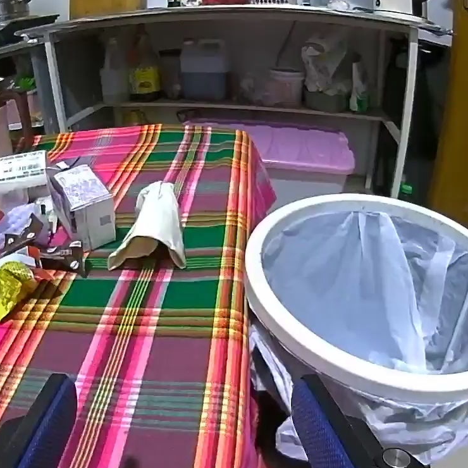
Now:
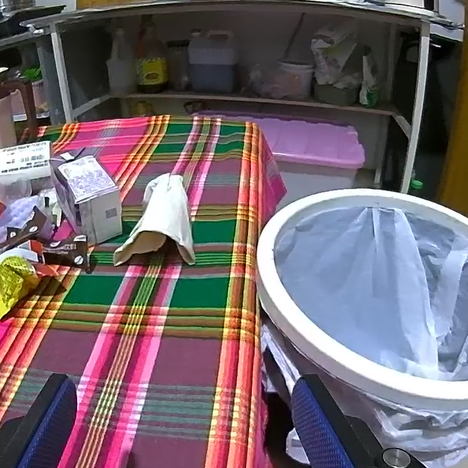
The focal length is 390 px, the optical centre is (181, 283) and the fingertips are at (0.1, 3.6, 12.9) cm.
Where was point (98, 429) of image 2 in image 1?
[94, 423]
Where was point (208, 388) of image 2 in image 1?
[198, 384]
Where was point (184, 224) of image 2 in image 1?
[175, 230]
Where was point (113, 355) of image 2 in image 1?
[108, 354]
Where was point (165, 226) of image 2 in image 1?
[156, 232]
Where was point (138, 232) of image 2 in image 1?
[131, 238]
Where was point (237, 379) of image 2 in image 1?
[226, 375]
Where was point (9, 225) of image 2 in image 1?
[7, 232]
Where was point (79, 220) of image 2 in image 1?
[74, 227]
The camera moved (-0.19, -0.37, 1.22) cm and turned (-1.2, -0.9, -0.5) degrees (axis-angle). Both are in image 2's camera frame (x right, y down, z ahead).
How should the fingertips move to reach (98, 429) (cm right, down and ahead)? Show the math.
Same point in image 1: (94, 423)
Lens distortion: noticeable, but triangulation still works here
Without the rotation = (94, 423) rotated by (1.2, 0.9, 0.5) degrees = (100, 413)
Disparity in y = 413 - 429 = -16 px
Pixels from centre = 413 - 283 = 130 px
Depth = (focal length * move down - pixels from centre * move ahead) / disparity = (390 * (-0.37) - 130 * 1.22) / (-16) = (-144.3 - 158.6) / (-16) = -302.9 / (-16) = 18.9 cm
Right of the camera ≈ -4.3 cm
Down from the camera ≈ 7.5 cm
From the fingertips = (right, down, depth) - fingertips = (-4.3, 7.5, 18.9) - (0.1, 3.6, 12.9) = (-4.4, 3.9, 6.0) cm
Would the fingertips close on that exact spot? no
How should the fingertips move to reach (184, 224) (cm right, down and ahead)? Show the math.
Same point in image 1: (175, 230)
Lens distortion: small
Without the rotation = (175, 230) rotated by (1.2, 0.9, 0.5) degrees = (182, 222)
Disparity in x = 182 - 184 = -2 px, too small to triangulate
Estimated depth ≈ 28.5 cm
Right of the camera = (x - centre x) * depth / focal length = (184 - 181) * 28.5 / 390 = 0.2 cm
Down from the camera = (y - centre y) * depth / focal length = (224 - 283) * 28.5 / 390 = -4.3 cm
From the fingertips = (right, down, depth) - fingertips = (0.2, -4.3, 28.5) - (0.1, 3.6, 12.9) = (0.1, -7.9, 15.6) cm
Would the fingertips close on that exact spot? no
